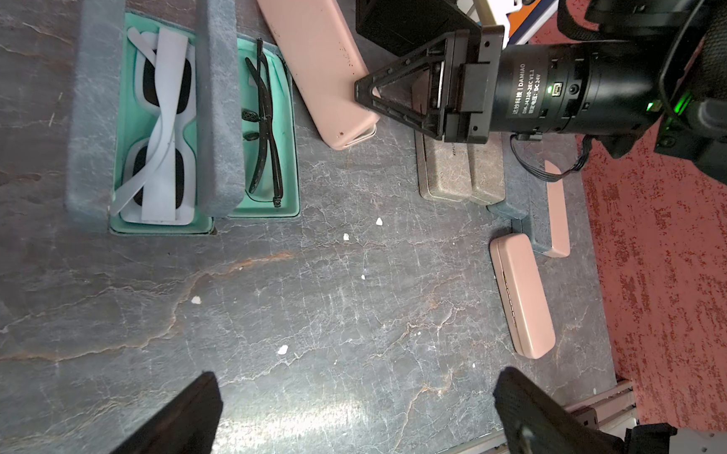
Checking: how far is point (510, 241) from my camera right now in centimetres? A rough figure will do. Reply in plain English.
The distance between the lens and point (510, 241) is 41 cm.

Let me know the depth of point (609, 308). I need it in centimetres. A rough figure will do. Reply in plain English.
The camera is separated from point (609, 308) by 67 cm.

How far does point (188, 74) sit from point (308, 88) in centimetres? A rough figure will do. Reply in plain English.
The actual distance between point (308, 88) and point (188, 74) is close to 10 cm.

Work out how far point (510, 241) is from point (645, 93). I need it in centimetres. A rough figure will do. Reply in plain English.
The estimated distance from point (645, 93) to point (510, 241) is 26 cm.

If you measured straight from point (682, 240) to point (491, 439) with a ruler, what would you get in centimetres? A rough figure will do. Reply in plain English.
The direct distance between point (682, 240) and point (491, 439) works out to 58 cm.

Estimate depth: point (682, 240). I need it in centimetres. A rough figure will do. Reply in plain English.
Point (682, 240) is at a depth of 58 cm.

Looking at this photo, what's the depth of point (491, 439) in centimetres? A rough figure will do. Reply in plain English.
The estimated depth of point (491, 439) from the camera is 36 cm.

